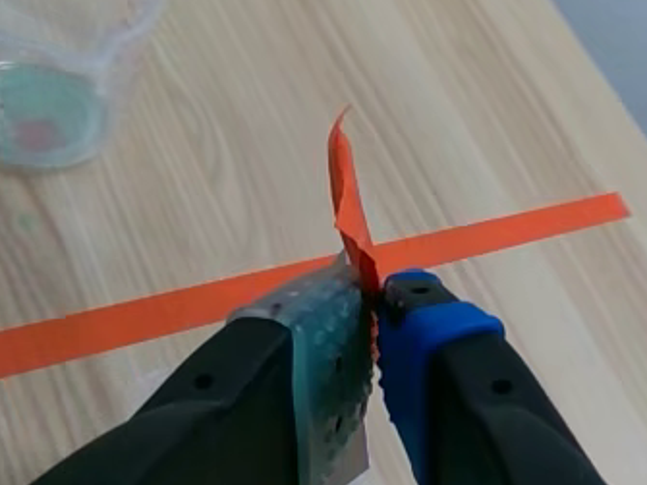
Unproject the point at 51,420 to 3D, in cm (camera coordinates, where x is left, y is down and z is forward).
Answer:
(10.3, 6.9, 30.6)

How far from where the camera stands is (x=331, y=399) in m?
0.117

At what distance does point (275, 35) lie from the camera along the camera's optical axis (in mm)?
460

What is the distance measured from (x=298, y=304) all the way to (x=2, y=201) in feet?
0.905

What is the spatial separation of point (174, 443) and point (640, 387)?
0.374m

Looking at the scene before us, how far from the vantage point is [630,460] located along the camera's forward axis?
367 millimetres

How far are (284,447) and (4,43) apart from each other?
236 mm

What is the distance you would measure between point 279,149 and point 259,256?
69 mm

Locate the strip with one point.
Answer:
(348, 201)

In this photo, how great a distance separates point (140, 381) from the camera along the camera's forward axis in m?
0.323

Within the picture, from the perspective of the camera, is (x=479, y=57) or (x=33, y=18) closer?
(x=33, y=18)

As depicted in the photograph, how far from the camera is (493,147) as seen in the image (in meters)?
0.464

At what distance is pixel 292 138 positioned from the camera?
421 mm

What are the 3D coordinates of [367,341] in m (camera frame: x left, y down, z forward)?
(-0.008, 0.017, 0.131)

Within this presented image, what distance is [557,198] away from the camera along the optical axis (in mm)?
457

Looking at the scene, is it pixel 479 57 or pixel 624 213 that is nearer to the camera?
pixel 624 213

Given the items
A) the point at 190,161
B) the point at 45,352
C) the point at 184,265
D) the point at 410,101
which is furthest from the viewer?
the point at 410,101

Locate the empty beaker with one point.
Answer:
(28, 28)

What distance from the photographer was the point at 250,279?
14.35 inches
